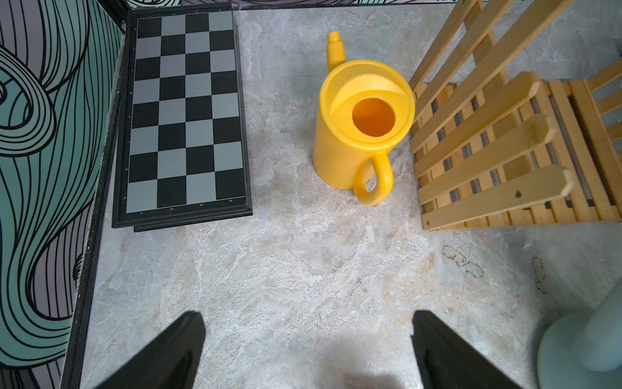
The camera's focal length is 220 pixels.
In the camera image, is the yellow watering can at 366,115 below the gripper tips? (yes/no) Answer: No.
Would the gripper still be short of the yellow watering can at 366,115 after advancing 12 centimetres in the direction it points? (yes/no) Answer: Yes.
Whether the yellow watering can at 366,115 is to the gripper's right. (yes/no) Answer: Yes.
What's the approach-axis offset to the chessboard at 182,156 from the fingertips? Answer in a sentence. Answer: Along the gripper's pointing direction, the chessboard at 182,156 lies ahead of the fingertips by 8.3 inches.
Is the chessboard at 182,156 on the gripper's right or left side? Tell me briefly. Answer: Measured against the claw, the chessboard at 182,156 lies left.
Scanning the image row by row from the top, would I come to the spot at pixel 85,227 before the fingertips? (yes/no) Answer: Yes.
